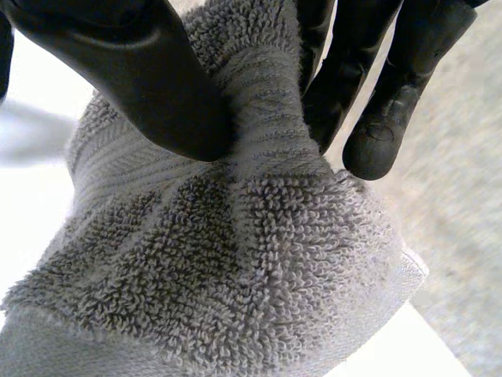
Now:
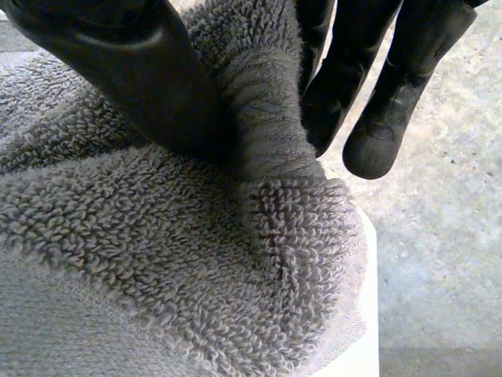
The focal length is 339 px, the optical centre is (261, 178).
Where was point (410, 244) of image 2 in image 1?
out of view
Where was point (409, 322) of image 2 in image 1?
out of view
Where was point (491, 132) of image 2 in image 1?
out of view
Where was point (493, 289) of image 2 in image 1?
out of view
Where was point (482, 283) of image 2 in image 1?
out of view
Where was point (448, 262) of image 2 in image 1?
out of view
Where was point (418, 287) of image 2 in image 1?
out of view
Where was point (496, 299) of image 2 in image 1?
out of view
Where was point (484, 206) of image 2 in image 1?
out of view
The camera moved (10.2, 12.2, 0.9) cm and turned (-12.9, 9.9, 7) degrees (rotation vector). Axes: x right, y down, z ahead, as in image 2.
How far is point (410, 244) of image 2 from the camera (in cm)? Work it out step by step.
Same point in image 1: out of view, so can't triangulate
Estimated depth ≈ 77.2 cm
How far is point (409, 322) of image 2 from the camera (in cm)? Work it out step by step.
Same point in image 1: out of view, so can't triangulate
Estimated depth ≈ 84.6 cm
